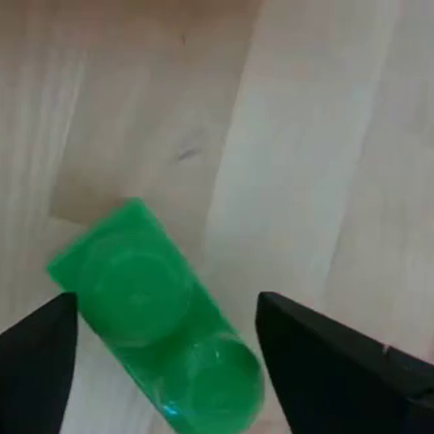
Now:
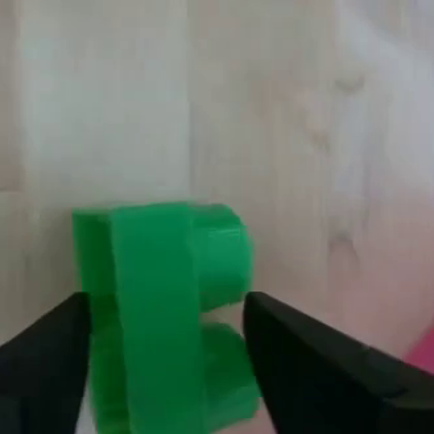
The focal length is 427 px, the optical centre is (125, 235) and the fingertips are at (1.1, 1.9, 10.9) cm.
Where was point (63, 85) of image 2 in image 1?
[252, 174]
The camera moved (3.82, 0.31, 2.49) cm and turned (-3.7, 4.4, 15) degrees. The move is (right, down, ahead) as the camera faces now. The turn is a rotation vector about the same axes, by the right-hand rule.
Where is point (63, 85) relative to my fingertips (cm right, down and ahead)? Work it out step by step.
Same point in image 1: (252, 174)
Lens distortion: small
Corrected for the turn = (252, 174) rotated by (3.7, -4.4, -15) degrees = (195, 121)
Disparity in x = 195 - 63 = 132 px
Pixels from centre = 195 - 125 = 70 px
Depth = (focal length · move right - pixels from centre · move ahead) / disparity = (427 · 3.82 - 70 · 2.49) / 132 = (1631.14 - 174.3) / 132 = 1456.84 / 132 = 11.0 cm
Right of the camera = (x - centre x) · depth / focal length = (63 - 125) · 11.0 / 427 = -1.6 cm
Down from the camera = (y - centre y) · depth / focal length = (85 - 235) · 11.0 / 427 = -3.9 cm
Offset = (right, down, depth) - fingertips = (-1.6, -3.9, 11.0) - (1.1, 1.9, 10.9) = (-2.7, -5.8, 0.1) cm
Between the fingers? no
